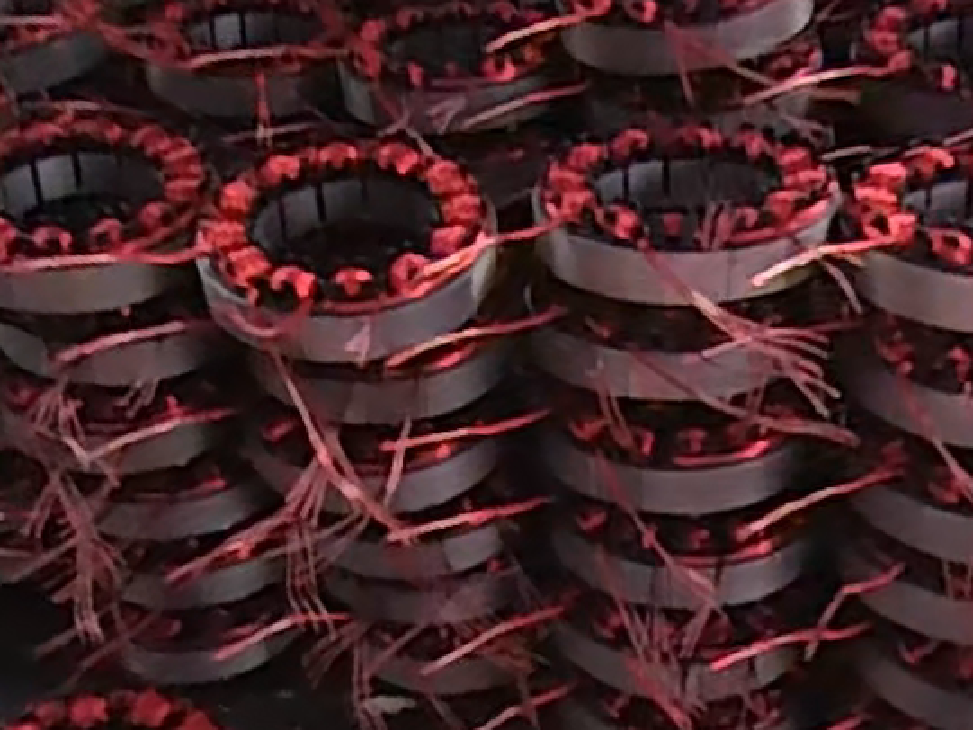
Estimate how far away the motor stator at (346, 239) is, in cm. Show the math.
Edges: (197, 261), (496, 259)
Physical span ≈ 9.0 cm
Span in the image = sqrt((496 - 197)^2 + (261 - 259)^2) = 299 px
Focal length ≈ 1330 px
Depth = focal length * physical span / span in the image = 1330 * 9.0 / 299 = 40.0 cm
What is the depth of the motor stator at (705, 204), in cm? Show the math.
Edges: (533, 210), (837, 210)
Physical span ≈ 9.0 cm
Span in the image = 837 - 533 = 304 px
Depth = focal length * physical span / span in the image = 1330 * 9.0 / 304 = 39.4 cm
